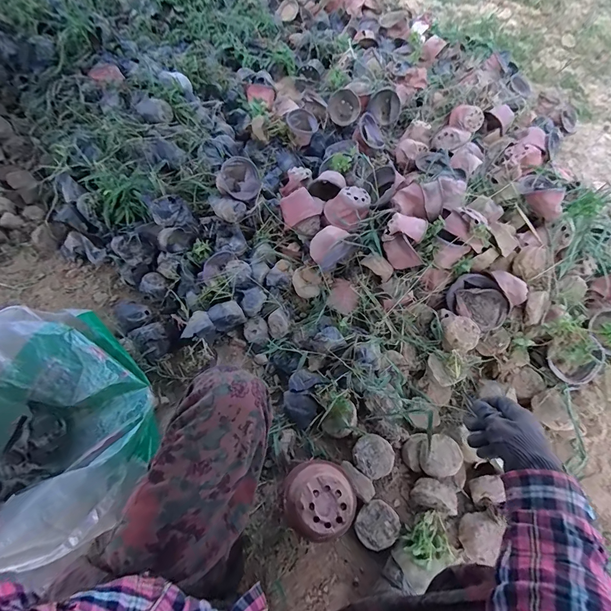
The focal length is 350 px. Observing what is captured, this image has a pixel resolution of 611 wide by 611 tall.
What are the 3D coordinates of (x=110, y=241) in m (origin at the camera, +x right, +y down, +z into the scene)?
(-0.487, -0.161, 0.867)

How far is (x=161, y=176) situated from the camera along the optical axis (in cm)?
91.2

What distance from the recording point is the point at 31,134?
3.473 feet

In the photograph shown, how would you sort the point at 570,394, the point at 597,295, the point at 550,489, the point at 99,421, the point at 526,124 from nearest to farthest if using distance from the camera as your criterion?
the point at 550,489, the point at 99,421, the point at 570,394, the point at 597,295, the point at 526,124

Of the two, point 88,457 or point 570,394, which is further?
point 570,394

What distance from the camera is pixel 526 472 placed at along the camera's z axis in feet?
1.128

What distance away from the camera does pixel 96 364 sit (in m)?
0.658

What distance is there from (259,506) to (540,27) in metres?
2.341

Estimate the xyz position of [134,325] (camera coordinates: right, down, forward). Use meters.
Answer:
(-0.387, 0.046, 0.785)

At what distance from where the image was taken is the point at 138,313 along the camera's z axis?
0.789 m

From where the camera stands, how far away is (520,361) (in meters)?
0.749

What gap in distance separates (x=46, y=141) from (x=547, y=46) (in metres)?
2.079

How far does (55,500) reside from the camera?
48.2 cm

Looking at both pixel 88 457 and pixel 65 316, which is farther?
pixel 65 316

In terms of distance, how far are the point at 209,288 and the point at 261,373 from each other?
0.738 feet

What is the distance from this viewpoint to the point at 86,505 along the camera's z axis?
1.665 ft

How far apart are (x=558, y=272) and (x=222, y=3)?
1601 millimetres

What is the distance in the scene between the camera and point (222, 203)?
2.825ft

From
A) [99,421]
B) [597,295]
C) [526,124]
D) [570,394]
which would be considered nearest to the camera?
[99,421]

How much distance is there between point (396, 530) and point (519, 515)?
34.6 cm

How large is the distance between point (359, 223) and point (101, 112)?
35.19 inches

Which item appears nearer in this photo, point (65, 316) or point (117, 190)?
point (65, 316)

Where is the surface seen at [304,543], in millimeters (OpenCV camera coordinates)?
(-1, 421, 612)
